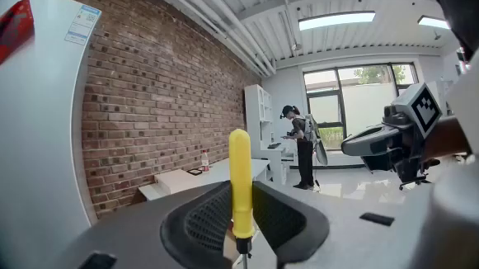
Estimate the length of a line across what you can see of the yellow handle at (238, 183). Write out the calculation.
True span ≈ 1.7 cm
Edge pixels: (231, 184), (252, 183)
Span in the image = √((252 − 231)² + (184 − 183)²) = 21 px
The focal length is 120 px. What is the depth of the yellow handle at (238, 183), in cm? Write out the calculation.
Depth = focal length × true span / span in the image = 120 × 1.7 / 21 = 9.7 cm
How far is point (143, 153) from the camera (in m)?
0.787
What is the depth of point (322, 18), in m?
1.193
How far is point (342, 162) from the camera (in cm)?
235.0
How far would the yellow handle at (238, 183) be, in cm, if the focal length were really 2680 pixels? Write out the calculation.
Depth = focal length × true span / span in the image = 2680 × 1.7 / 21 = 217.0 cm
